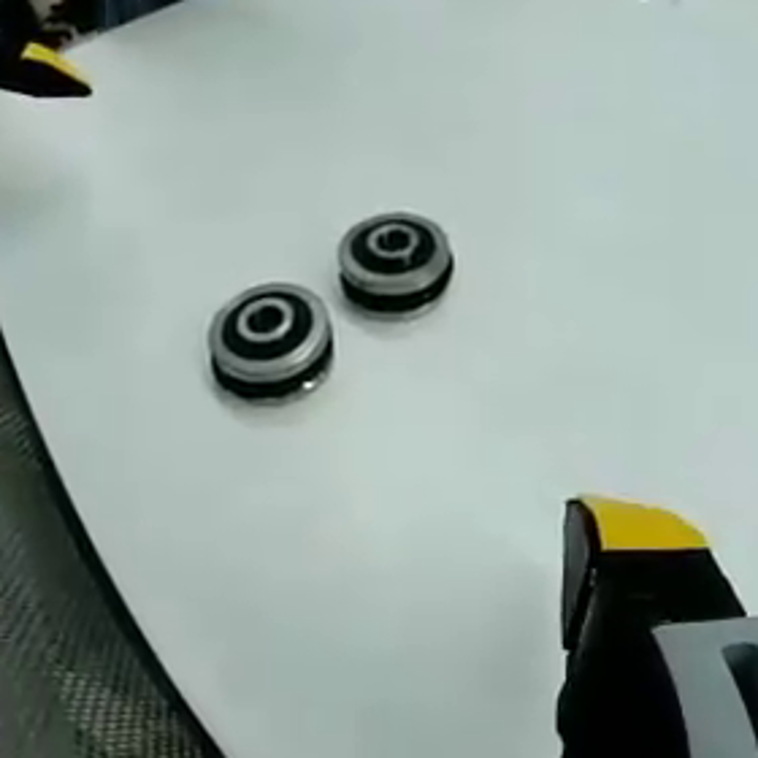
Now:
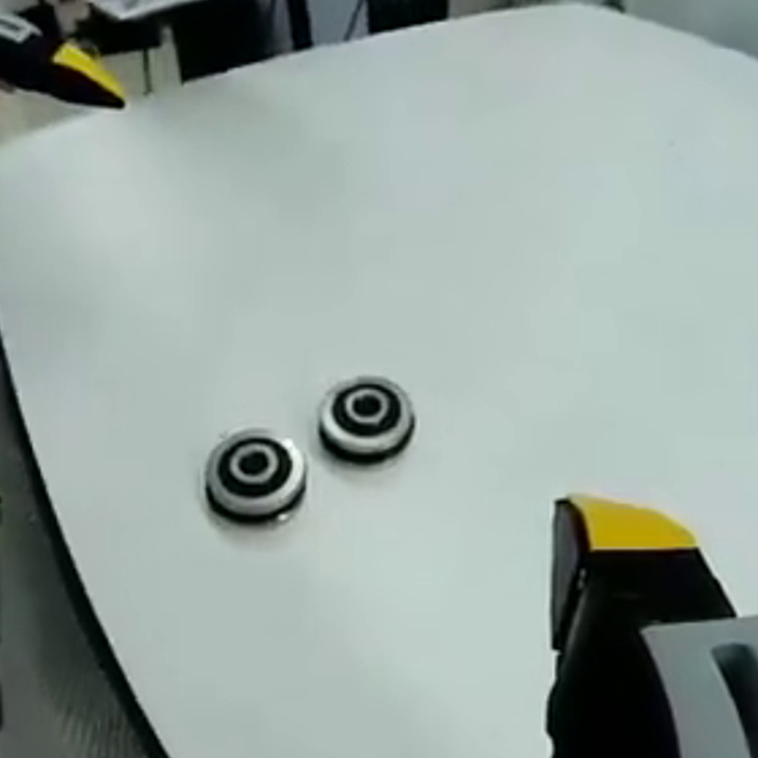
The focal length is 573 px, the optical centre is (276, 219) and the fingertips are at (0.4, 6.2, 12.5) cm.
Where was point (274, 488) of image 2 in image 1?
[292, 347]
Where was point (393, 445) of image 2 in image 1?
[430, 284]
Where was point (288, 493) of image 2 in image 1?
[309, 352]
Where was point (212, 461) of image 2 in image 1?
[216, 325]
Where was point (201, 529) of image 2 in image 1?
[207, 411]
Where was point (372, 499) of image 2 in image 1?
[413, 350]
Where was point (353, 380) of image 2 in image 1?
[373, 219]
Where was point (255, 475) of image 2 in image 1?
[268, 332]
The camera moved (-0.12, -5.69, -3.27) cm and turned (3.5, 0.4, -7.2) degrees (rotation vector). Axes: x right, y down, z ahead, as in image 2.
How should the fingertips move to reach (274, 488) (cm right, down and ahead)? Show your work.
Same point in image 1: (292, 347)
Lens distortion: too large to triangulate
Depth ≈ 21.3 cm
Right of the camera ≈ -0.1 cm
Down from the camera ≈ 10.8 cm
Offset = (right, down, depth) - fingertips = (-0.1, 10.8, 21.3) - (0.4, 6.2, 12.5) = (-0.5, 4.6, 8.8) cm
Between the fingers? no
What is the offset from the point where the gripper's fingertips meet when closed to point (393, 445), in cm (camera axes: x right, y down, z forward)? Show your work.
Same point in image 1: (430, 284)
Lens distortion: too large to triangulate
Depth ≈ 22.9 cm
Right of the camera ≈ 5.0 cm
Down from the camera ≈ 9.7 cm
Offset = (right, down, depth) - fingertips = (5.0, 9.7, 22.9) - (0.4, 6.2, 12.5) = (4.6, 3.5, 10.4) cm
Between the fingers? no
